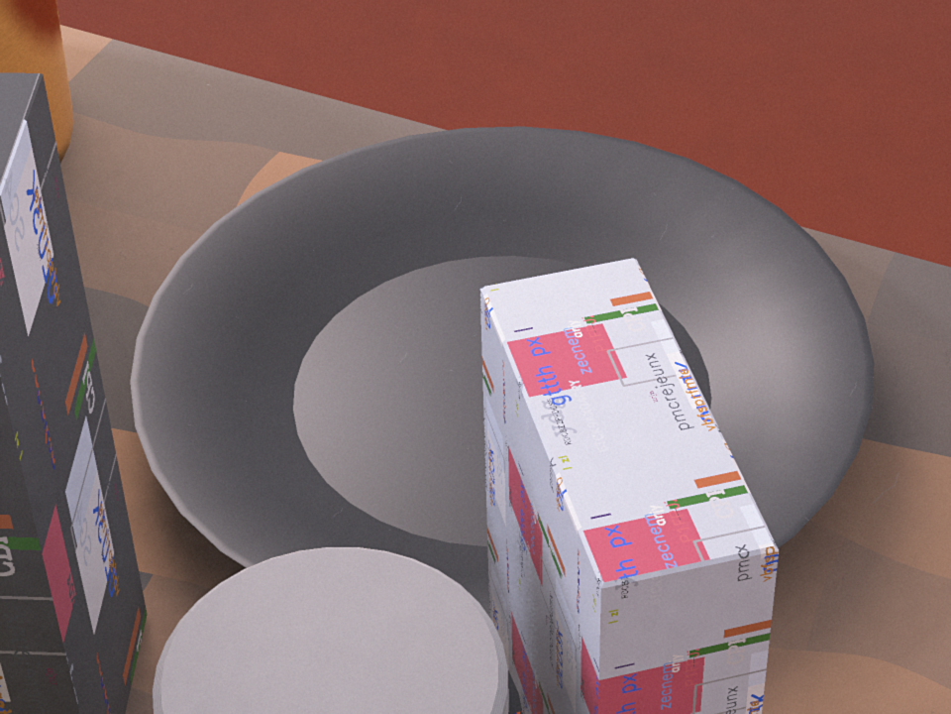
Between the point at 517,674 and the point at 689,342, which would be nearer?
the point at 517,674

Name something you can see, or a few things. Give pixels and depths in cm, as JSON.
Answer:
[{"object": "plate", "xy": [375, 337], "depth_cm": 75.4}]

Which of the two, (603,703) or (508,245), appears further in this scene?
(508,245)

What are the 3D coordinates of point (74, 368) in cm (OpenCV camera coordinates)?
(-10.5, 0.3, 57.1)

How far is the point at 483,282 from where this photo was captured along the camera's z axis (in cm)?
77.4

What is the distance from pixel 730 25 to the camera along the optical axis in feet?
7.636

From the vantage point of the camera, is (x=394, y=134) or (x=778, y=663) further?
(x=394, y=134)

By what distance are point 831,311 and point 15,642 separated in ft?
0.998

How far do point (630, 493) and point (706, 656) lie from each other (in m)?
0.039

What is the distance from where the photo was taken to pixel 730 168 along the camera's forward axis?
2.149 metres

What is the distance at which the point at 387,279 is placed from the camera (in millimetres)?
776

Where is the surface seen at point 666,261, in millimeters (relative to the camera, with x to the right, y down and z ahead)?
(67, -34, 773)

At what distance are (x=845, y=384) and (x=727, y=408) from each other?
4.0 cm

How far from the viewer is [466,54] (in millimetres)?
2301

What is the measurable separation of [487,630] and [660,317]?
8.2 centimetres

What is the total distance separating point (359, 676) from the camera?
18.46 inches

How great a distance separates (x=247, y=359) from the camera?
0.739 meters

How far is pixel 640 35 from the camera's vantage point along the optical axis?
91.26 inches
